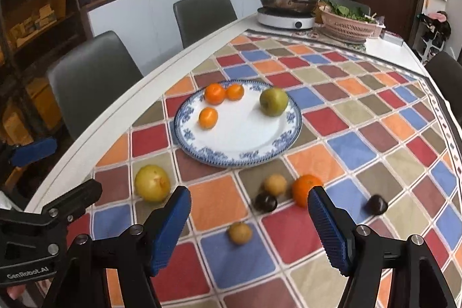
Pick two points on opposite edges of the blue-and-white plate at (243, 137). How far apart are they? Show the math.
True span ≈ 21.5 cm
Opposite edges: (175, 142), (299, 109)
Span in the image = √((299 - 175)² + (142 - 109)²) = 128 px
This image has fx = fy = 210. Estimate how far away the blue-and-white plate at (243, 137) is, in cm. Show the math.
Distance from the camera = focal length × true span / span in the image = 210 × 21.5 / 128 = 35.3 cm
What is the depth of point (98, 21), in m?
0.629
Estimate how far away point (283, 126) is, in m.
0.332
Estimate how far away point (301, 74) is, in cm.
46.6
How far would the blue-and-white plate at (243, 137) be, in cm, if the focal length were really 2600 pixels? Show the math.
Distance from the camera = focal length × true span / span in the image = 2600 × 21.5 / 128 = 436.7 cm
